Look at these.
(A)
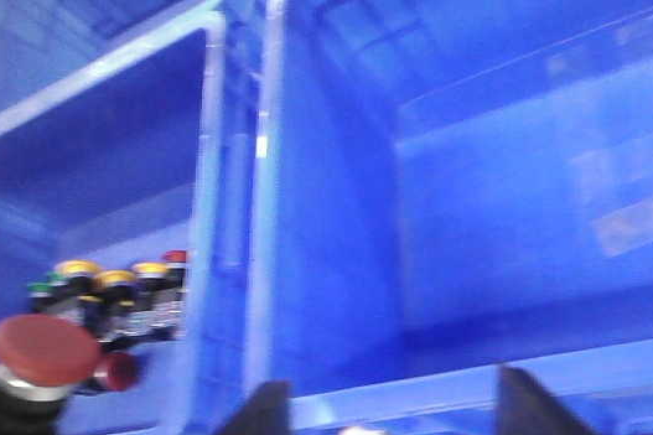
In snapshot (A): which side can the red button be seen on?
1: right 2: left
2
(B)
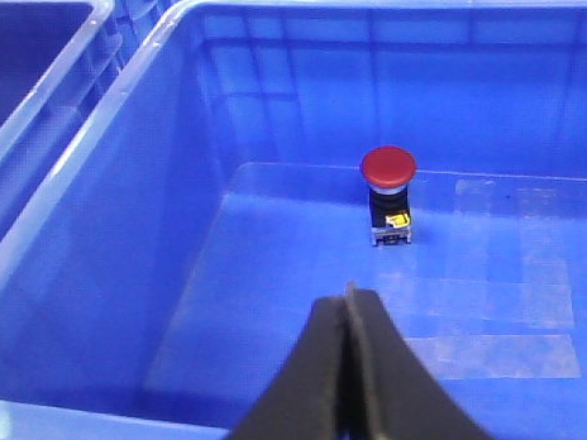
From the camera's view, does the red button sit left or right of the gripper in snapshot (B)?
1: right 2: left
1
